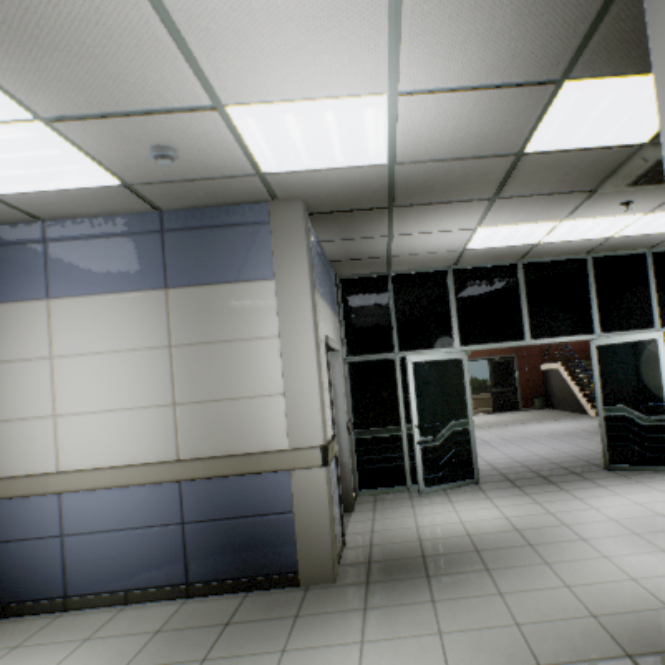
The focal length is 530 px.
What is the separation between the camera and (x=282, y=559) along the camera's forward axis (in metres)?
4.50

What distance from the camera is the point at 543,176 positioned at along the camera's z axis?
4487 mm

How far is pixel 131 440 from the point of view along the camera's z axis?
15.5 feet

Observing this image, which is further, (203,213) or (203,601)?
(203,213)

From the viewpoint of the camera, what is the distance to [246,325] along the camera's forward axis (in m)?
4.72

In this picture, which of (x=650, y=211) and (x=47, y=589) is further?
(x=650, y=211)

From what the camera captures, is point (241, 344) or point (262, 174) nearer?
point (262, 174)

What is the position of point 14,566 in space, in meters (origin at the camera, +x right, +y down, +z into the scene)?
(-2.60, 1.95, 4.73)

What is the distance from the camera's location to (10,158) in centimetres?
377

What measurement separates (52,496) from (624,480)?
21.6ft

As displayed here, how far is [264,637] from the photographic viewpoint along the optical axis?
11.8ft

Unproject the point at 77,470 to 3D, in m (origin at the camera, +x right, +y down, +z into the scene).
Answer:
(-2.08, 1.16, 4.70)

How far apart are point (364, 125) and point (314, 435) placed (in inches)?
97.7

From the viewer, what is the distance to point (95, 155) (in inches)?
148

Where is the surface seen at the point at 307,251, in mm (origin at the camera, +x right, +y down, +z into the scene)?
(-188, -698, 4725)

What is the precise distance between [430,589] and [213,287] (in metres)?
3.06

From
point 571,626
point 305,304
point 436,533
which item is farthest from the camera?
point 436,533

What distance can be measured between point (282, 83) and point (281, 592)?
3740 mm

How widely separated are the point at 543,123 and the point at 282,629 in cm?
392

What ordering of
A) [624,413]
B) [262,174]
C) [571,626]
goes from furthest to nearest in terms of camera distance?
[624,413]
[262,174]
[571,626]

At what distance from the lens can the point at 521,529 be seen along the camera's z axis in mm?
5137

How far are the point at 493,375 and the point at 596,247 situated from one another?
544 inches

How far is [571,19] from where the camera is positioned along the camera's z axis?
8.15 feet
